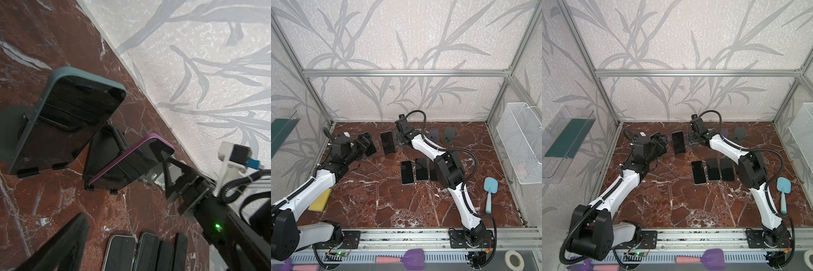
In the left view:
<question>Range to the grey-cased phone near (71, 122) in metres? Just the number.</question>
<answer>0.148</answer>
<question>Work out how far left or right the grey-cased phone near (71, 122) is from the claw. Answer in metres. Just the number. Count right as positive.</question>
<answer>-0.081</answer>
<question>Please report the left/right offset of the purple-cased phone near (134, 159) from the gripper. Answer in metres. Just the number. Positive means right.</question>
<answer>-0.031</answer>
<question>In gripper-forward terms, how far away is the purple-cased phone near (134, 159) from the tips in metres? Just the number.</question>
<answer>0.134</answer>
